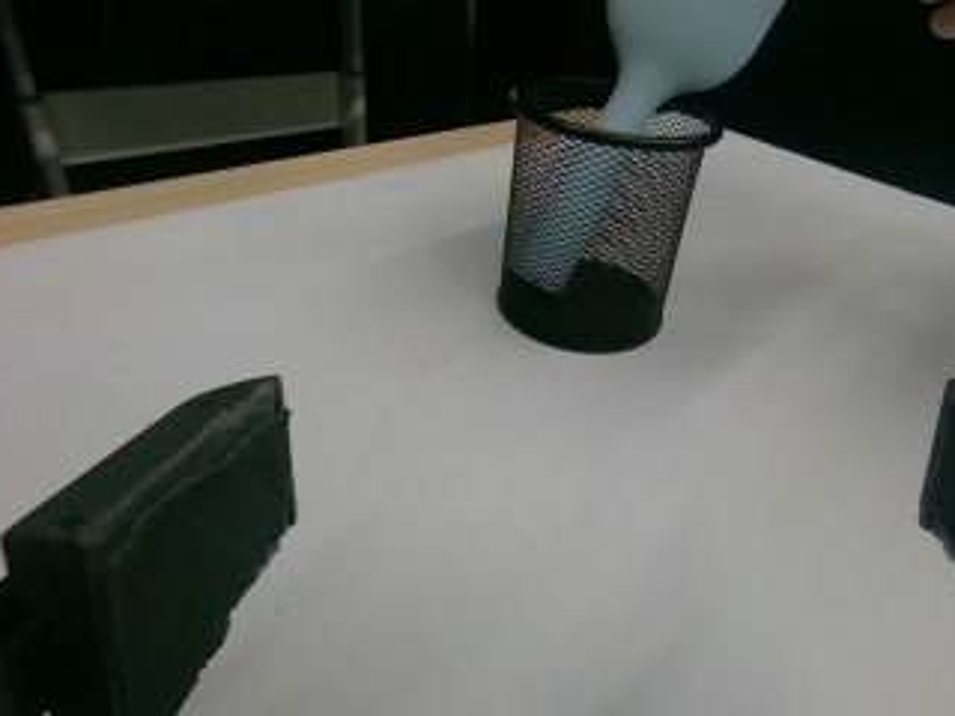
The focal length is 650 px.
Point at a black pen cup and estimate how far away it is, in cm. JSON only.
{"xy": [598, 183], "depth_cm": 25.1}
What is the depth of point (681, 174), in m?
0.260
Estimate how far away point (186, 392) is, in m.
0.239
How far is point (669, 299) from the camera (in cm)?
35.1
